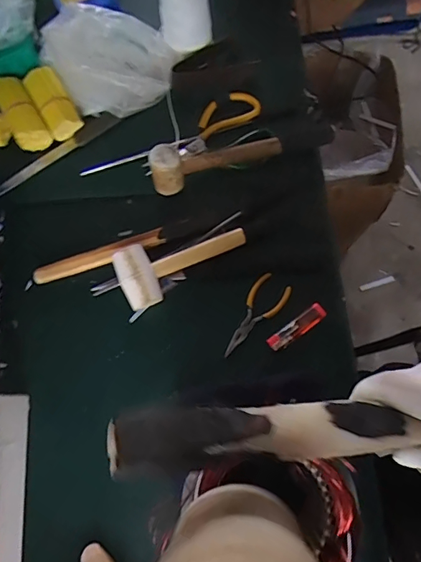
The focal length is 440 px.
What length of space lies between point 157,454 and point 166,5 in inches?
22.69

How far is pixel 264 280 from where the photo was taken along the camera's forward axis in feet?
1.93

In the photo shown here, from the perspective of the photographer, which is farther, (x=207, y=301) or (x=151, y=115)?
(x=151, y=115)

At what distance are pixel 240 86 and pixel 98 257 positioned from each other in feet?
1.06

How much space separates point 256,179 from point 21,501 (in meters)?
0.52

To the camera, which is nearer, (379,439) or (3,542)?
(379,439)

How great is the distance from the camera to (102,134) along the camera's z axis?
0.66 m

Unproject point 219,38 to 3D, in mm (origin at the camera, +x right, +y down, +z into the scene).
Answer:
(14, -370, 673)

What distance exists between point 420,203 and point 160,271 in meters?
1.23

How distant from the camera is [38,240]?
2.057 ft

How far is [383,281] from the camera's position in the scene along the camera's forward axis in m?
1.39

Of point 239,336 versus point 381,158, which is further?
point 381,158

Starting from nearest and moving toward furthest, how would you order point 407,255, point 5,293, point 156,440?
point 156,440, point 5,293, point 407,255

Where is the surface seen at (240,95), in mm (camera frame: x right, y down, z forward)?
(44, -274, 651)

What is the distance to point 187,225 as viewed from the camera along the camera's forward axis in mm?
623

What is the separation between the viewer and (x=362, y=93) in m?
1.08

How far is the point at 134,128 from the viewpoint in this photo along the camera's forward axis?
666 mm

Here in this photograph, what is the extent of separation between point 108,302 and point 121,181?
178 mm

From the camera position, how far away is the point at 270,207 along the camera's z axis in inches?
24.33

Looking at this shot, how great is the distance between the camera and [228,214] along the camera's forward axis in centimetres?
61.7

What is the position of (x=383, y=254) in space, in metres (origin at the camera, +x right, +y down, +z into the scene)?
(0.553, -0.085, 1.413)

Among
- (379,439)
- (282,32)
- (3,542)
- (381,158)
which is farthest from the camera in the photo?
(381,158)

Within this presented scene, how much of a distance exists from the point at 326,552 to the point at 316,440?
17.1 centimetres
